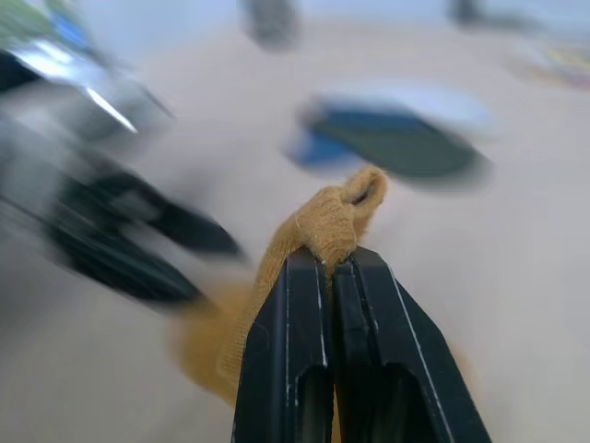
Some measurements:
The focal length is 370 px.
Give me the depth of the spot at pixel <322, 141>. 331 mm.
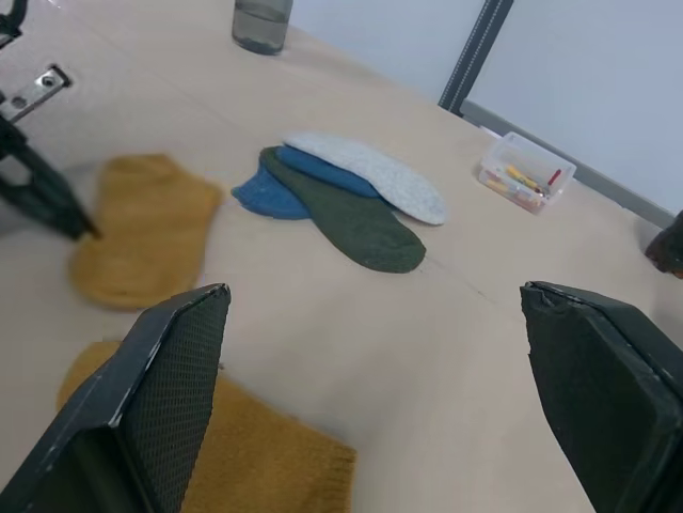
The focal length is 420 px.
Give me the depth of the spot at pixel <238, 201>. 350 mm.
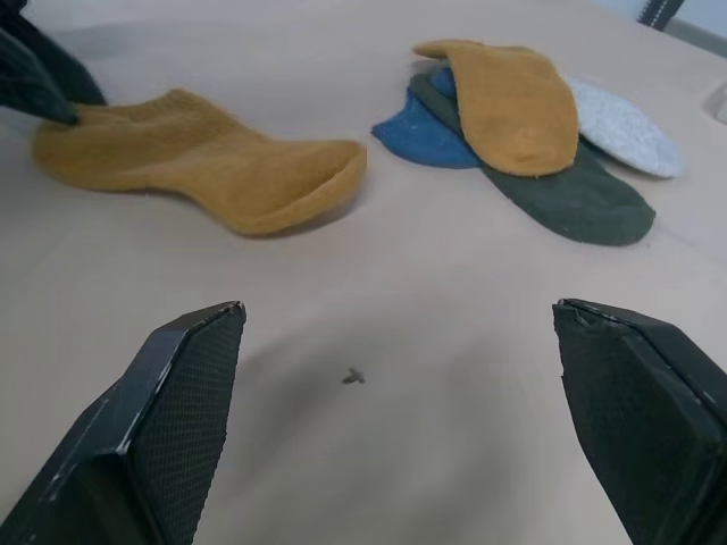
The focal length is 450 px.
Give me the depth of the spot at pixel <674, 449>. 60 mm.
